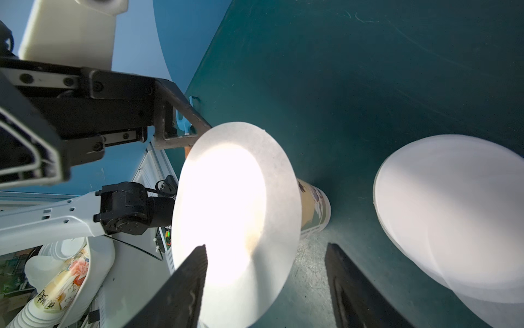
(1) How far ahead of the fingertips, in the direction they point, is the cup at column 315, row 204 (m)?
Solution: 0.094
(2) Which direction, left or right, aligns the end effector with the cup at column 315, row 204?
Solution: right
